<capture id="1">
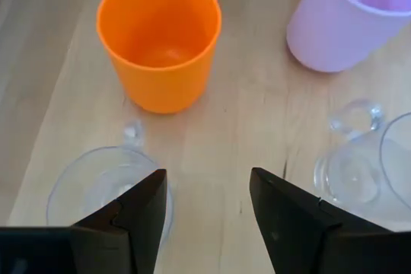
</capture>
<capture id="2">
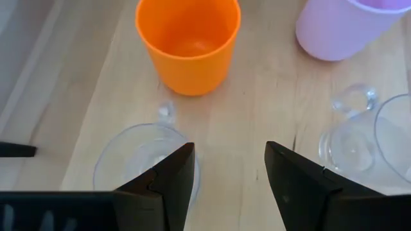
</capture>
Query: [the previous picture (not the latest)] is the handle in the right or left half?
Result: right
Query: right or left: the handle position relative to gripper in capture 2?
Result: right
